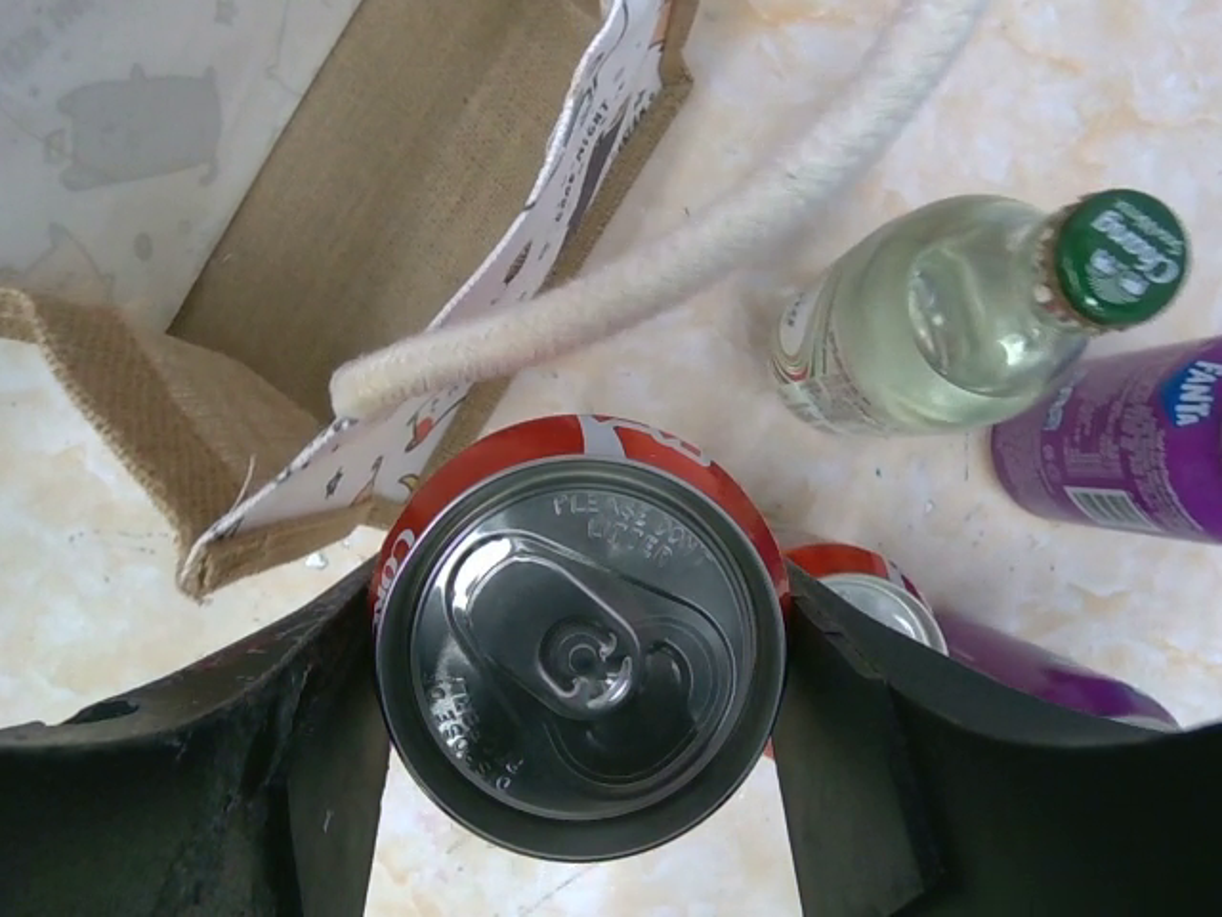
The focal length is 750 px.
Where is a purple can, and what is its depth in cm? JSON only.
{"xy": [1121, 449], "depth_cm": 23.0}
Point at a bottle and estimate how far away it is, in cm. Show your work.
Location: (948, 323)
Opposite edges: (962, 198), (999, 420)
Size in pixels = sqrt((999 - 962)^2 + (420 - 198)^2) = 225 px
Physical size ≈ 5.8 cm
Depth = focal length * physical size / size in pixels = 750 * 5.8 / 225 = 19.3 cm
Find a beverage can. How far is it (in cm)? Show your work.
Location: (579, 593)
Opposite edges: (567, 858), (587, 417)
Size in pixels = sqrt((587 - 567)^2 + (858 - 417)^2) = 441 px
Physical size ≈ 6.2 cm
Depth = focal length * physical size / size in pixels = 750 * 6.2 / 441 = 10.5 cm
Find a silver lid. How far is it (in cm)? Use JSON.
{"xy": [875, 597], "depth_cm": 19.4}
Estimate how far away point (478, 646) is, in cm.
10.3
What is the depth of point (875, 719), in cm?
8.2
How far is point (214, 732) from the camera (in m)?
0.067
